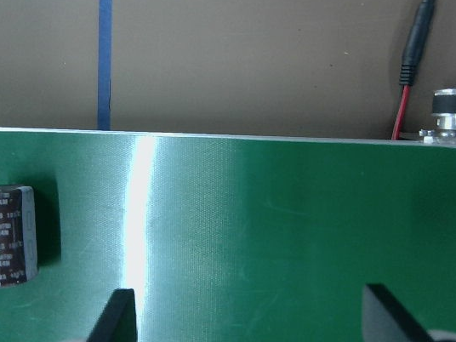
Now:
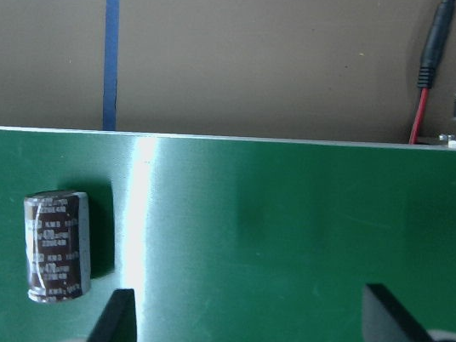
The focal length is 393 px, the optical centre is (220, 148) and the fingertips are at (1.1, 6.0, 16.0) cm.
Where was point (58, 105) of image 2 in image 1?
[53, 106]
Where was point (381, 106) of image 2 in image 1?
[365, 103]
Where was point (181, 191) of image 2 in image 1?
[175, 189]
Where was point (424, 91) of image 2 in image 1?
[406, 88]
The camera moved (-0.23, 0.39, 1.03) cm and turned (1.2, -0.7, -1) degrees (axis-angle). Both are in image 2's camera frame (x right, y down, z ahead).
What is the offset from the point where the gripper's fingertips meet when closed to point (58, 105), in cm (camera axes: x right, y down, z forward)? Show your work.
Same point in image 1: (53, 106)
Lens distortion: small
Corrected for the turn = (53, 106) rotated by (-1.2, 0.7, 1) degrees = (60, 112)
Shift in y = 112 − 105 = 7 px, too small to triangulate
Depth ≈ 29.3 cm
Right of the camera = (x − centre x) × depth / focal length = (58 − 220) × 29.3 / 393 = -12.1 cm
Down from the camera = (y − centre y) × depth / focal length = (105 − 148) × 29.3 / 393 = -3.2 cm
From the fingertips = (right, down, depth) − fingertips = (-12.1, -3.2, 29.3) − (1.1, 6.0, 16.0) = (-13.2, -9.2, 13.3) cm
Is that point where the fingertips would close? no
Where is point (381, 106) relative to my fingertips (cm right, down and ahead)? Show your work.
Same point in image 1: (365, 103)
Lens distortion: small
Corrected for the turn = (365, 103) rotated by (-1.2, 0.7, 1) degrees = (371, 114)
Shift in x = 371 − 381 = -10 px
Pixels from centre = 371 − 220 = 151 px
Depth = (focal length × move right − pixels from centre × move ahead) / shift = (393 × (-0.23) − 151 × 1.03) / (-10) = (-90.39 − 155.53) / (-10) = -245.92 / (-10) = 24.6 cm
Right of the camera = (x − centre x) × depth / focal length = (381 − 220) × 24.6 / 393 = 10.1 cm
Down from the camera = (y − centre y) × depth / focal length = (106 − 148) × 24.6 / 393 = -2.6 cm
From the fingertips = (right, down, depth) − fingertips = (10.1, -2.6, 24.6) − (1.1, 6.0, 16.0) = (9.0, -8.6, 8.6) cm
Is that point where the fingertips would close? no
